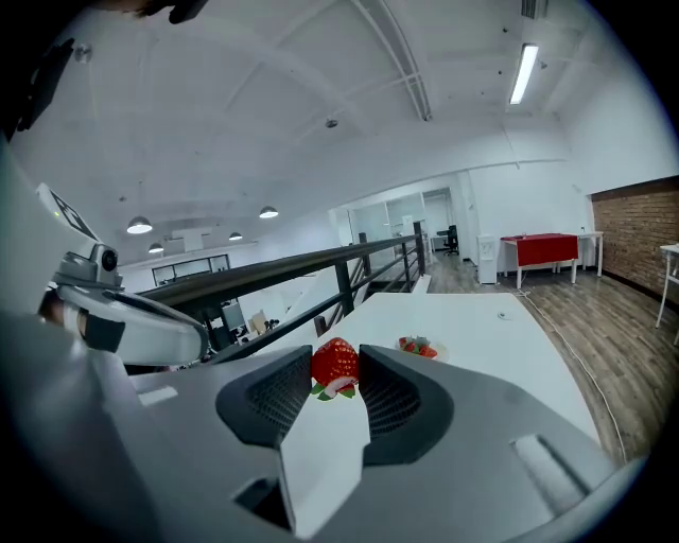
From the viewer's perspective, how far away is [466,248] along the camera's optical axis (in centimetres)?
374.6

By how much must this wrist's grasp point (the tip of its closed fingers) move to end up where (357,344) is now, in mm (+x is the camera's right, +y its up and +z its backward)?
(51, -129, -267)

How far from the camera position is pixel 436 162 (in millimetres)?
2373

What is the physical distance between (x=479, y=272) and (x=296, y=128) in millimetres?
4129

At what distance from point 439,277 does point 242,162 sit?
16.302 ft

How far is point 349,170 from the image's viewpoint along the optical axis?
10.914 ft

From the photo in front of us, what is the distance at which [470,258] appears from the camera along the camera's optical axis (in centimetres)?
359.8

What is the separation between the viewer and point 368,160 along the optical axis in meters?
3.050

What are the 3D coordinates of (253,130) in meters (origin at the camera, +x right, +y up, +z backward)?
(-1.548, 2.518, -2.136)

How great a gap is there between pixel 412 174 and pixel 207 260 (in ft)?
22.325

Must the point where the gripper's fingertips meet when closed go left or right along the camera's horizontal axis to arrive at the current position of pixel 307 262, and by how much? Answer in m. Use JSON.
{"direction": "left", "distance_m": 0.103}

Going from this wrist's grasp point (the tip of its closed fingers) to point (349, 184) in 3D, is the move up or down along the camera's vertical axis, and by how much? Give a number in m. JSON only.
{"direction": "up", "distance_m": 2.057}

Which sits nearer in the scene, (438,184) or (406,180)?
(406,180)

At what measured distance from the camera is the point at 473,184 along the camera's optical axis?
2.133 meters

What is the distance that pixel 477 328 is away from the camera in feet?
0.991

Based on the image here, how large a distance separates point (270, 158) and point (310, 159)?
974 mm

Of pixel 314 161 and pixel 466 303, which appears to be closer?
pixel 466 303

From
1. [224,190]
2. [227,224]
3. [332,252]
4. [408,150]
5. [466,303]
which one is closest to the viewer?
[466,303]

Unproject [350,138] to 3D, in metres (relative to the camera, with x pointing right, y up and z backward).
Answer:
(0.257, 2.927, -2.957)

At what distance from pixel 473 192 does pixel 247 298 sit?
8752 mm

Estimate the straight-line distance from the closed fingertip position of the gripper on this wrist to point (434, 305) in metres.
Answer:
0.497

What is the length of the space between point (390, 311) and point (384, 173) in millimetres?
3363

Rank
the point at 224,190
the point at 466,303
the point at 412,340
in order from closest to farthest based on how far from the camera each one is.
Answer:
the point at 412,340 → the point at 466,303 → the point at 224,190

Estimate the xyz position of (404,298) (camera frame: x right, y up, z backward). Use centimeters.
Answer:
(25.7, -11.0, -59.6)

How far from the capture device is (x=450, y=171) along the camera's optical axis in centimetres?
227.7

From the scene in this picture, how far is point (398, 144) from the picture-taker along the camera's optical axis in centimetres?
263.7

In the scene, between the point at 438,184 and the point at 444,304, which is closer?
the point at 444,304
